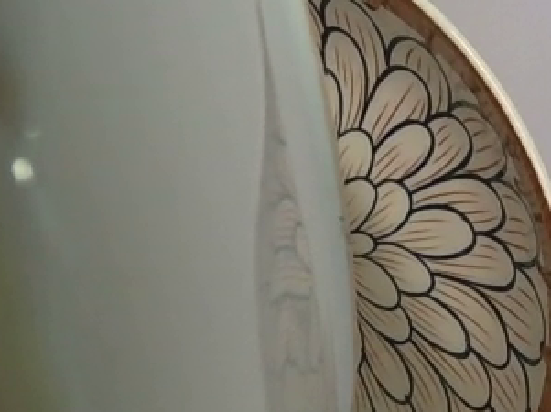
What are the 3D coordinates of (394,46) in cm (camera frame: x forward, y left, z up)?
(19.8, -3.3, 4.3)

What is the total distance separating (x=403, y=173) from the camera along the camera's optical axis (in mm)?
218

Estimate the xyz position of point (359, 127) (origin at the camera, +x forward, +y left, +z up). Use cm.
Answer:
(22.5, -2.6, 2.4)

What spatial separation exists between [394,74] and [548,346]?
0.283 feet

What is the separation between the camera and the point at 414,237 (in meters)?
0.220

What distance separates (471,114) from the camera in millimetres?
185

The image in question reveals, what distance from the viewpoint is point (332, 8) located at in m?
0.206

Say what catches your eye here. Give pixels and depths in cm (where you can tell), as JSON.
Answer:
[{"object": "petal plate", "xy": [442, 264], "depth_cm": 21.5}, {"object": "held plate", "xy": [75, 264]}]

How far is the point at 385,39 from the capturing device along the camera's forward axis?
0.199 meters

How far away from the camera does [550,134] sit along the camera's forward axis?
1.098ft

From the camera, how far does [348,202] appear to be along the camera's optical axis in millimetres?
233

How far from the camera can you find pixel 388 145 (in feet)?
0.719
